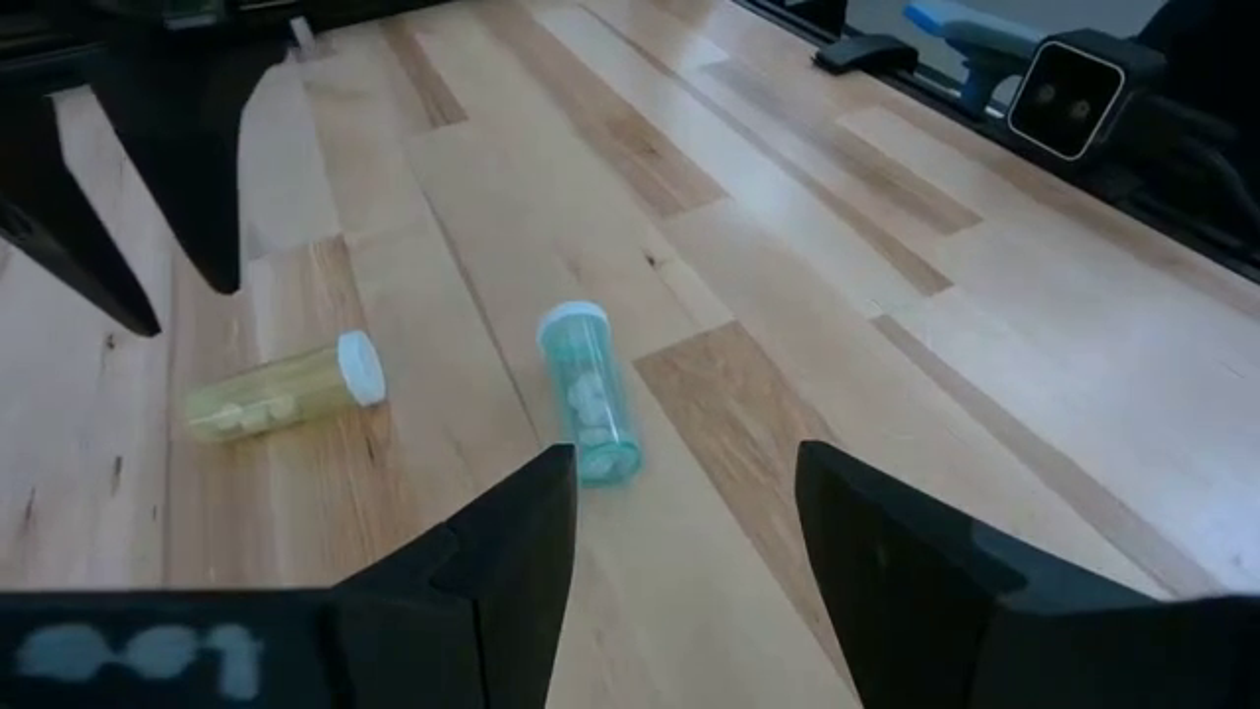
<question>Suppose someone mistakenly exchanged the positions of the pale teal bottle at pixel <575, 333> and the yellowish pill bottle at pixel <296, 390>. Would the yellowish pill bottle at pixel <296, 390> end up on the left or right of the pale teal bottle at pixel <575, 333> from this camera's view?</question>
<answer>right</answer>
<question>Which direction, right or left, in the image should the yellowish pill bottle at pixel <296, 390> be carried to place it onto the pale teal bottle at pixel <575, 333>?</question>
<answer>right</answer>
